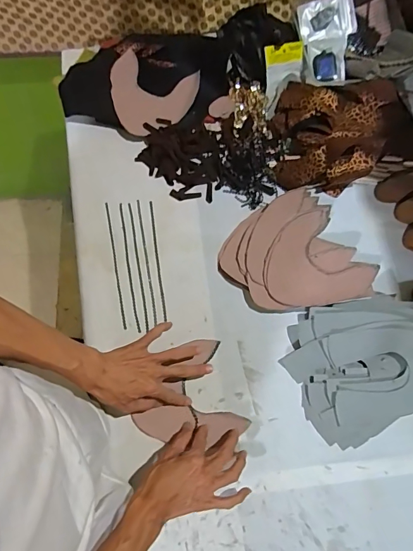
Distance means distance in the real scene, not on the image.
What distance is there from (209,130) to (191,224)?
19.3 centimetres

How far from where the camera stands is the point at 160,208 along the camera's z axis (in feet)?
2.335

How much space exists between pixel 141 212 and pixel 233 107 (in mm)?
269

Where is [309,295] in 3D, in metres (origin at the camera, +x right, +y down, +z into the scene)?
(0.168, 0.035, 0.648)

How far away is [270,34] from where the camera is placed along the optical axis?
714mm

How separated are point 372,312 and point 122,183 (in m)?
0.482

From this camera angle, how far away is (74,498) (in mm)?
366

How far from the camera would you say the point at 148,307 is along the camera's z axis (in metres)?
0.658

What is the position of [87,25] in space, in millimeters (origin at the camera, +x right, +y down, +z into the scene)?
(-267, -554, 882)

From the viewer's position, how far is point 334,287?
65.3 cm

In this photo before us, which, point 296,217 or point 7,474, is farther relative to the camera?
point 296,217

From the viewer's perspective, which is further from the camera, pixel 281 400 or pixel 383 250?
pixel 383 250

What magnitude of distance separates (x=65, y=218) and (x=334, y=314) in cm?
118.5

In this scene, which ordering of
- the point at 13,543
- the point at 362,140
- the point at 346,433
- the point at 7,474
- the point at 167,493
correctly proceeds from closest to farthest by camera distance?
1. the point at 13,543
2. the point at 7,474
3. the point at 167,493
4. the point at 346,433
5. the point at 362,140

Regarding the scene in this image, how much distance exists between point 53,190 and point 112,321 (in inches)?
42.72

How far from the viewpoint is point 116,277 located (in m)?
0.670

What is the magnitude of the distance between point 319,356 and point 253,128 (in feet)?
1.394

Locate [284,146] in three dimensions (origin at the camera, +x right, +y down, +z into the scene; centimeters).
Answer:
(13.9, -23.3, 73.2)

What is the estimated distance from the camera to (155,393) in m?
0.542

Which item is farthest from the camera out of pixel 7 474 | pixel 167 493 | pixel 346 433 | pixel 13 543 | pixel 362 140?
pixel 362 140

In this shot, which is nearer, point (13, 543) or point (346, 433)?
point (13, 543)

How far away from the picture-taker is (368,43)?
783 millimetres

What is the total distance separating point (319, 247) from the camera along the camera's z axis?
0.684 metres
